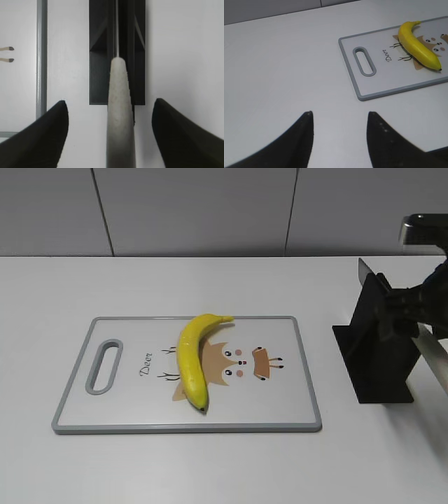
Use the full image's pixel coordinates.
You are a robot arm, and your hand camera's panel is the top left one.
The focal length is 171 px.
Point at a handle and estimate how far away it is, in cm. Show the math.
Position in the image: (121, 122)
Edges: (107, 112), (132, 112)
Apparent span = 132 - 107 = 25 px
Physical span ≈ 1.6 cm
Distance = focal length × physical span / apparent span = 171 × 1.6 / 25 = 10.9 cm
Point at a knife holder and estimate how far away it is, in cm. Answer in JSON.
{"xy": [100, 77], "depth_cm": 23.6}
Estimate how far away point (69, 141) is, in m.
0.24
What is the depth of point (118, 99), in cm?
10.3
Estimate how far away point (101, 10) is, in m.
0.23
